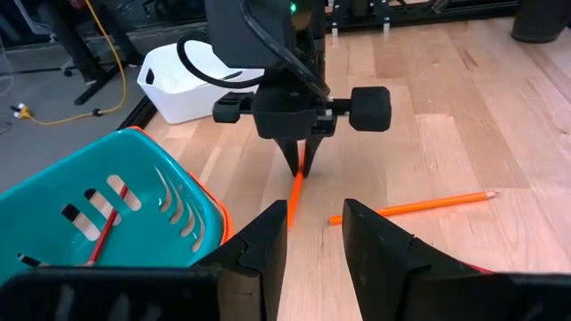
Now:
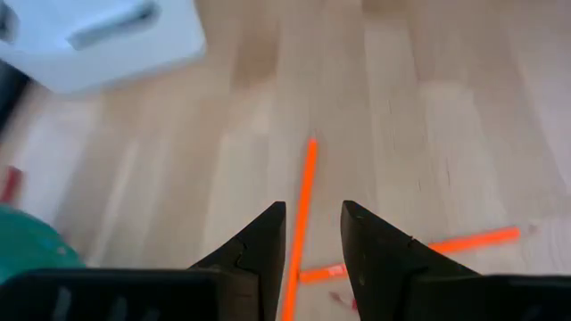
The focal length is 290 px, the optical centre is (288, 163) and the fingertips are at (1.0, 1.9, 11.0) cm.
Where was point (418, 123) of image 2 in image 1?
[415, 137]
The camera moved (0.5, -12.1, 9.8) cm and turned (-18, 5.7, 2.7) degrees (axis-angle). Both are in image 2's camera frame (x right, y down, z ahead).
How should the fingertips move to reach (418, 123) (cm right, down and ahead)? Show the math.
Same point in image 1: (415, 137)
Lens distortion: small
Corrected for the turn = (415, 137) rotated by (18, -5.7, -2.7) degrees = (387, 36)
Shift in y = 36 - 123 = -87 px
Pixels from centre = 36 - 163 = -127 px
Depth = (focal length * move down - pixels from centre * move ahead) / shift = (290 * (-12.1) - (-127) * 9.8) / (-87) = (-3509 - (-1244.6)) / (-87) = -2264.4 / (-87) = 26.0 cm
Right of the camera ≈ 11.9 cm
Down from the camera ≈ -3.6 cm
From the fingertips = (right, down, depth) - fingertips = (11.9, -3.6, 26.0) - (1.0, 1.9, 11.0) = (10.9, -5.5, 15.0) cm
Between the fingers? no
